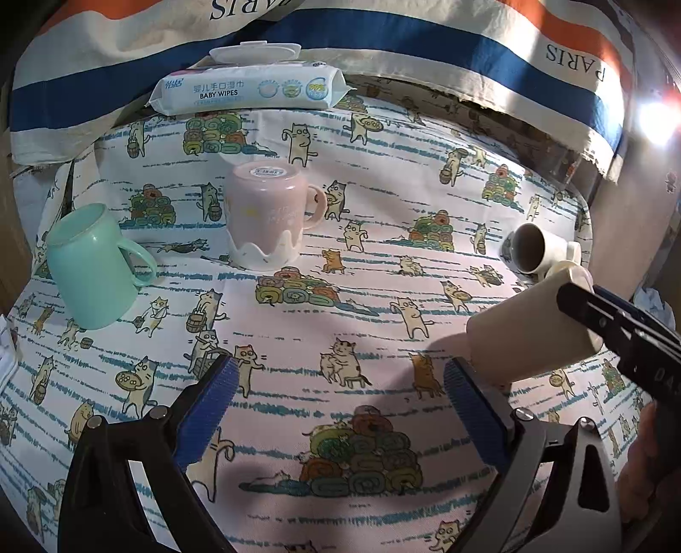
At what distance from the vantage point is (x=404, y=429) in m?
0.155

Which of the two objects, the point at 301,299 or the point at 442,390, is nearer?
the point at 442,390

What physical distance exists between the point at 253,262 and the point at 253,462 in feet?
0.595

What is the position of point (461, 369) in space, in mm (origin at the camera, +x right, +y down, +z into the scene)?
(52, 36, 100)

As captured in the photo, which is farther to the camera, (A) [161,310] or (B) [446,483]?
(A) [161,310]

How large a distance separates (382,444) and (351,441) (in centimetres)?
2.1

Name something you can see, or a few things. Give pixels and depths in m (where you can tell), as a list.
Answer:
- cat-print tablecloth (341, 298): 0.238 m
- mint-green mug (96, 268)
- pink cup (266, 217): 0.218 m

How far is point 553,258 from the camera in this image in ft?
1.013

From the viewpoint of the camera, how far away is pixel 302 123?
0.796 ft

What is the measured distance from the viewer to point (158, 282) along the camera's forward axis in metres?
0.217

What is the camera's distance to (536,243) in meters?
0.343

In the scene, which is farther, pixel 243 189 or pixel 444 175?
pixel 444 175

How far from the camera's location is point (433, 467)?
13.3 cm

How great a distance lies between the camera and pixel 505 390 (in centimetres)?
18.6

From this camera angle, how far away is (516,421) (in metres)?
0.061

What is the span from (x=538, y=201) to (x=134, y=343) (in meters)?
0.584

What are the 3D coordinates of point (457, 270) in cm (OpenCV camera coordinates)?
(15.6, -1.8, 31.9)

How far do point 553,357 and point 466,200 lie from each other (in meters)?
0.273
